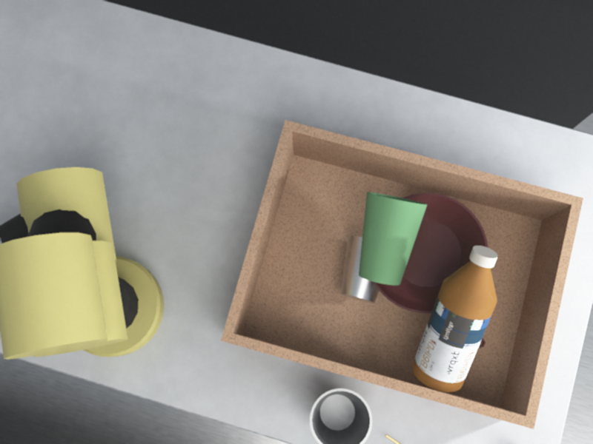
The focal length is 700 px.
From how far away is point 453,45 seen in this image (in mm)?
1190

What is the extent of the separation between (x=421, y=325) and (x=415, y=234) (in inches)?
6.92

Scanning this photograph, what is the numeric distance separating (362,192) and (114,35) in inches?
17.84

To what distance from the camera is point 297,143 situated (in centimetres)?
97.2

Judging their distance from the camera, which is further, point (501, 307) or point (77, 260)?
point (501, 307)

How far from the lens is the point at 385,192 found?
3.369ft

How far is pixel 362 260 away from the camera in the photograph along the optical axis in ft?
2.923

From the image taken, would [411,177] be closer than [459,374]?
No

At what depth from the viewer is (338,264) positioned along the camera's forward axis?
1009 millimetres

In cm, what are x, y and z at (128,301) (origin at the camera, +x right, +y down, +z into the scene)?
(-22.1, 10.5, 92.0)

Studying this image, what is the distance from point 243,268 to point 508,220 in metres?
0.400

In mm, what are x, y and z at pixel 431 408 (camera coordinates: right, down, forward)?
(188, 260, 976)

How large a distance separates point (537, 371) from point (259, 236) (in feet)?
1.268

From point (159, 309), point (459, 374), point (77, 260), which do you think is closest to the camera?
point (77, 260)

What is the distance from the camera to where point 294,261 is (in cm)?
101.1

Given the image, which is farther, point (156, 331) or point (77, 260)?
point (156, 331)

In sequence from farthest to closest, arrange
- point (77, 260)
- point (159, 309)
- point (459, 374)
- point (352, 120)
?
point (352, 120) → point (159, 309) → point (459, 374) → point (77, 260)

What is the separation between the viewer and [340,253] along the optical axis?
1.012m

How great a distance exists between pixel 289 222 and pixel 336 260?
88mm

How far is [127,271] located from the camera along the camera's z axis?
38.59 inches

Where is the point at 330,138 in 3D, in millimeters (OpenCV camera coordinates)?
(44, -111, 921)

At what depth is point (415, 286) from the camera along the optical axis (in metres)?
0.934

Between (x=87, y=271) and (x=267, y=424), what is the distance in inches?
14.65
